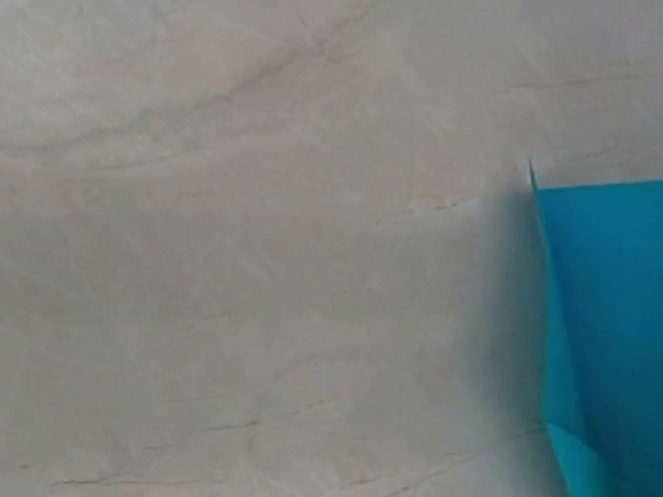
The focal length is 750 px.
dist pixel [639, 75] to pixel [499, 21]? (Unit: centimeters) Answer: 6.1 centimeters
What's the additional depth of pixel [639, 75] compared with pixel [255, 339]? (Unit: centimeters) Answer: 8.7 centimeters
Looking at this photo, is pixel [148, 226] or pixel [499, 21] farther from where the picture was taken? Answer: pixel [499, 21]
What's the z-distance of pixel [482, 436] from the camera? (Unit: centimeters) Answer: 24.2 centimeters
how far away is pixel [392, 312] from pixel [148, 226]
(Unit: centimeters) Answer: 8.4 centimeters
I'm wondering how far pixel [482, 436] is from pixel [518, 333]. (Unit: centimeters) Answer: 3.8 centimeters
